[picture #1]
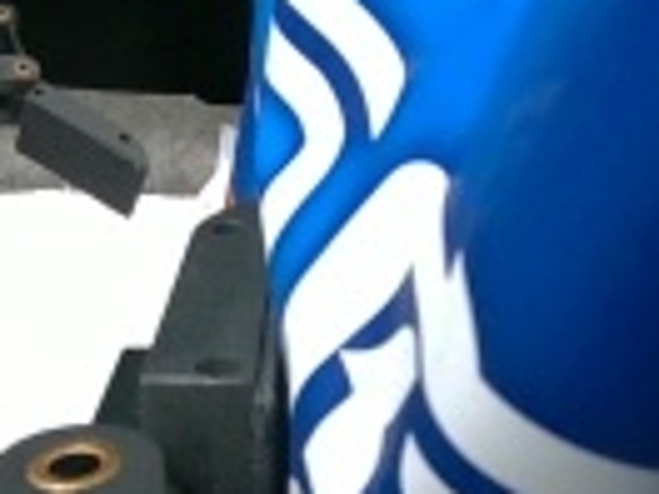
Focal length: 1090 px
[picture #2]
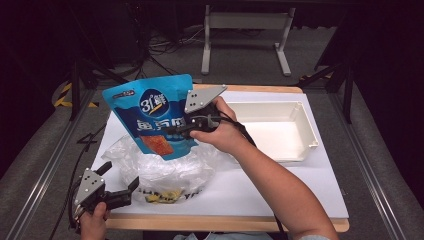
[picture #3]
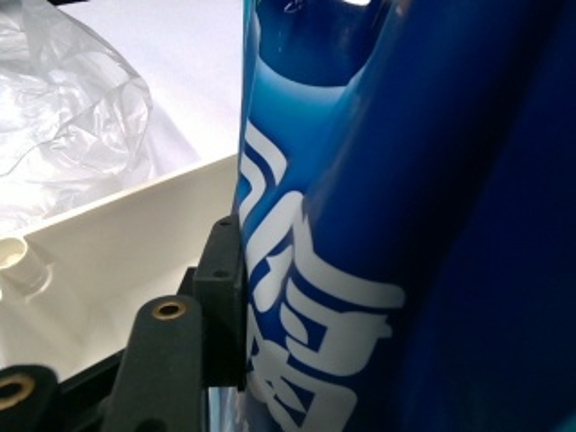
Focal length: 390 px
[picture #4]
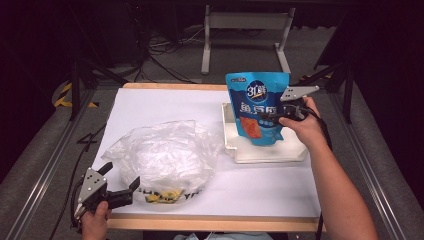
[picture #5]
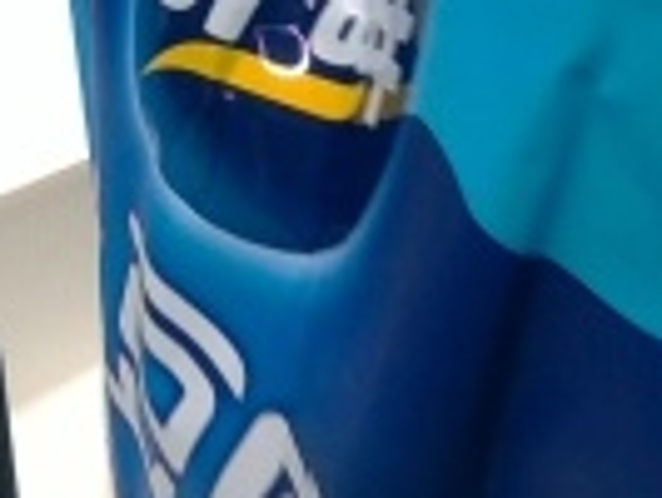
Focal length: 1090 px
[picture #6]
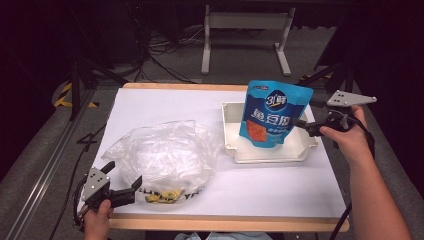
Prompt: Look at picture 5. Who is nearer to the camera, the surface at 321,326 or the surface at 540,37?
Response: the surface at 540,37

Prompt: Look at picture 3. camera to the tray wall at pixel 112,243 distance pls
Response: 20.9 cm

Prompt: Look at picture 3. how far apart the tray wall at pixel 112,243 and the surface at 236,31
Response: 36.7 cm

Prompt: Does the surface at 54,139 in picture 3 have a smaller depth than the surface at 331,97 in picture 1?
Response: no

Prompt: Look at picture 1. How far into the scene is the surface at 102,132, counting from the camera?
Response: 30.1 cm

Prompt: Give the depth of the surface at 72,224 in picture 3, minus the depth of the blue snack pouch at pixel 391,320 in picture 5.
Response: 6.8 cm

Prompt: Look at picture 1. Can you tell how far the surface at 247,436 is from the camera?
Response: 7.4 cm

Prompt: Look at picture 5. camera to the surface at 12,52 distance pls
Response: 51.0 cm

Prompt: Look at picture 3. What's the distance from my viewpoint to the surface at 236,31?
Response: 48.1 cm

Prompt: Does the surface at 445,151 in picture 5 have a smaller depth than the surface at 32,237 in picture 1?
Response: yes

